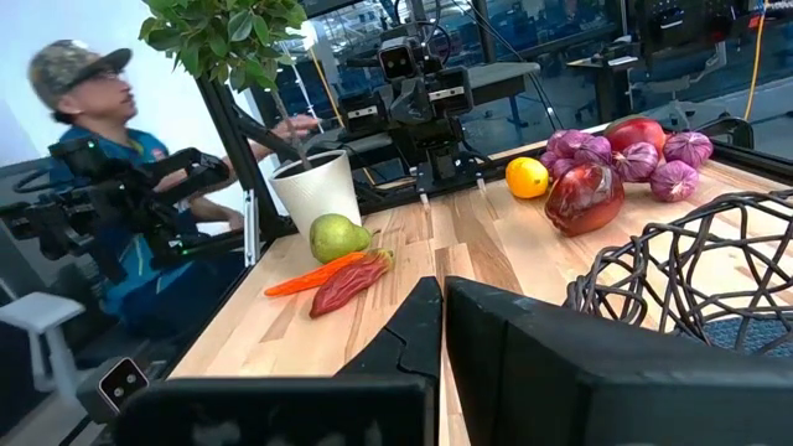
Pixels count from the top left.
> If the green fruit seen at x=340, y=237 rolls and bumps the dark red apple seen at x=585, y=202, does the dark red apple get pushed right or left as the camera sees it?
right
> From which side of the photo should a sideways-moving cover start so that the green fruit seen at x=340, y=237 stays visible longer than the dark red apple, right or left?
right
